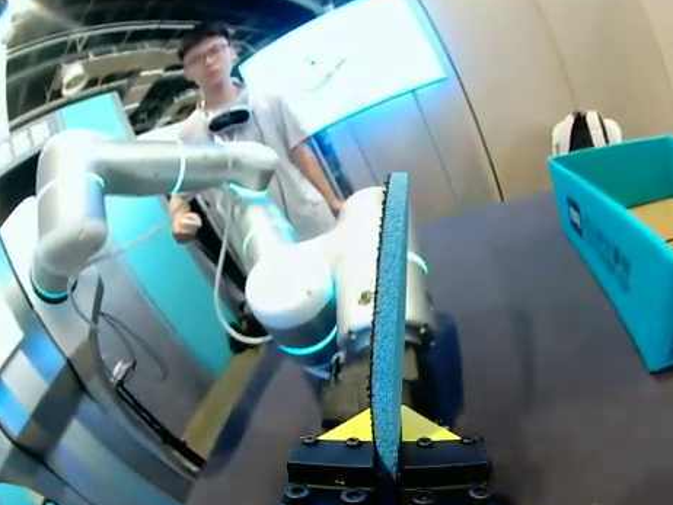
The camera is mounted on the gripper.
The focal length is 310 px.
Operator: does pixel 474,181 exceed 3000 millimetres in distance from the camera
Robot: no
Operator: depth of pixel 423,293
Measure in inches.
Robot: 10.9
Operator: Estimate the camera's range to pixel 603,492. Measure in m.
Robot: 0.114
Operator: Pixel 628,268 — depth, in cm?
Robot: 20.9
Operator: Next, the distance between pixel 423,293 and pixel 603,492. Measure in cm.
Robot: 25.6
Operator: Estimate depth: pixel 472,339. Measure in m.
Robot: 0.364
